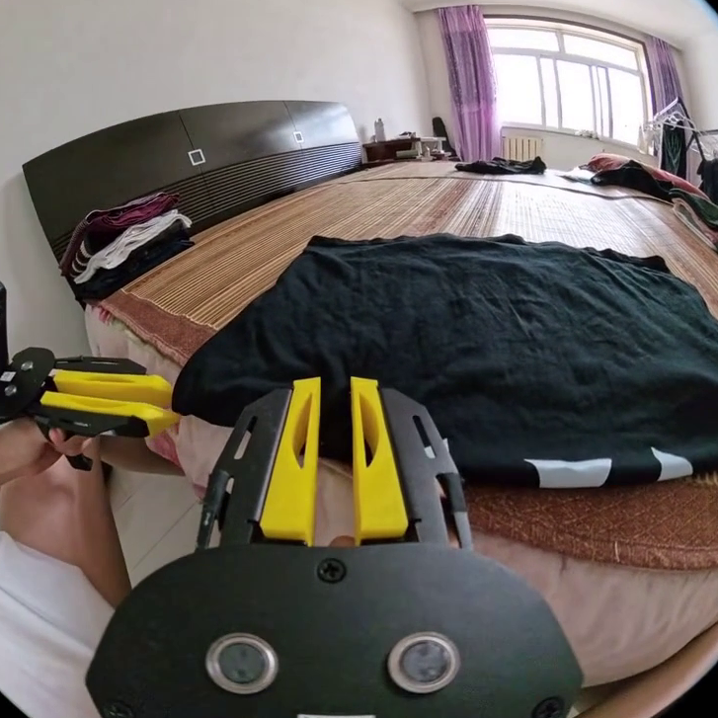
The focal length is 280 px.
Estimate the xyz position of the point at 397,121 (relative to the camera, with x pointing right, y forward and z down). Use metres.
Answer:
(0.693, 3.508, -3.772)

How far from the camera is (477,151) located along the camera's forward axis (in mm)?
4312

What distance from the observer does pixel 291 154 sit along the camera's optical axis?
2.113 meters

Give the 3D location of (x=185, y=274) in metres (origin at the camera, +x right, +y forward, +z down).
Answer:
(-0.559, 0.769, -0.273)

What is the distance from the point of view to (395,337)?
383mm

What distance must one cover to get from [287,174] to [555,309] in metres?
2.550

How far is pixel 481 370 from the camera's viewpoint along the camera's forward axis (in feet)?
1.032

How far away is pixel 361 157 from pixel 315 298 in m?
3.503

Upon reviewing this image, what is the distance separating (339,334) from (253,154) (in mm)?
2277

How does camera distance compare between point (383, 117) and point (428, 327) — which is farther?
point (383, 117)

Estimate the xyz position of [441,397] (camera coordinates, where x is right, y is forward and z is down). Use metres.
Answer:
(0.089, 0.293, 0.041)

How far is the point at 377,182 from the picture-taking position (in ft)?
5.199

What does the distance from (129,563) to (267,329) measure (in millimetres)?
1568

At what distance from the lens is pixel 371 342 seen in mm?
382

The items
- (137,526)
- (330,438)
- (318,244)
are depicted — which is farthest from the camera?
(137,526)

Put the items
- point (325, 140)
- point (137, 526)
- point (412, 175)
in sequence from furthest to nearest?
point (325, 140) > point (412, 175) > point (137, 526)

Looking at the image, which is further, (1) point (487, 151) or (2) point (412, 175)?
(1) point (487, 151)

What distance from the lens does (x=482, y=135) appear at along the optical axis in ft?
13.292

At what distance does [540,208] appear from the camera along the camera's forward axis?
839 millimetres

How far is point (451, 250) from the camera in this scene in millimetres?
590

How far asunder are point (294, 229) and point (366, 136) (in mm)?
3267

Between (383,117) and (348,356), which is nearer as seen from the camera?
(348,356)

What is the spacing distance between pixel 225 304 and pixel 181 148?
1755 millimetres
